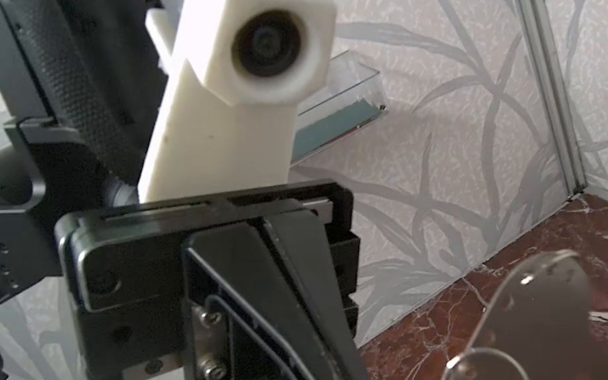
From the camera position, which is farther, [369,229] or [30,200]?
[369,229]

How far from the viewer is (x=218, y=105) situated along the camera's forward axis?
0.148m

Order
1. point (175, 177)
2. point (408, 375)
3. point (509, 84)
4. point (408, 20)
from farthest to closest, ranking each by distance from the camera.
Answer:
point (509, 84), point (408, 20), point (408, 375), point (175, 177)

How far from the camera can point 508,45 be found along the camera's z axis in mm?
729

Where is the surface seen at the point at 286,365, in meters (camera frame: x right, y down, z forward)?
(-0.004, 0.046, 0.124)

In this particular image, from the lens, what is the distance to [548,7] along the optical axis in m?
0.682

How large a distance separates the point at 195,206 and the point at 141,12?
84 millimetres

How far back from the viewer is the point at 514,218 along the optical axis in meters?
0.816

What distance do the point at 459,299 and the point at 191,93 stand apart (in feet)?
2.171

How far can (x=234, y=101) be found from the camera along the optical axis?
0.133m

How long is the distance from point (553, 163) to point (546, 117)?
0.293 ft

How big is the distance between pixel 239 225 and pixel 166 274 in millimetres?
25

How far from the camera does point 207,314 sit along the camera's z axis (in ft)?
0.490

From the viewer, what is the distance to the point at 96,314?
152mm

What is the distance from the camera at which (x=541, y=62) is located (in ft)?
2.376

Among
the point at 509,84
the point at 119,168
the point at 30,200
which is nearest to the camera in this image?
the point at 119,168

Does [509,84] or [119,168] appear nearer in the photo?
[119,168]

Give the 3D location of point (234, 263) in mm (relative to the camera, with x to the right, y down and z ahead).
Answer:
(-19, 21, 140)

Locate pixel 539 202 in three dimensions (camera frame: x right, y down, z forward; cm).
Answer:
(47.1, 2.2, 81.5)

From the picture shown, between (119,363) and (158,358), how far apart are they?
0.012 metres

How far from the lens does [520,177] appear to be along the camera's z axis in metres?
0.795

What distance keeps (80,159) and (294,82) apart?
15.0 centimetres

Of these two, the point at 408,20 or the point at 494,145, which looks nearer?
the point at 408,20
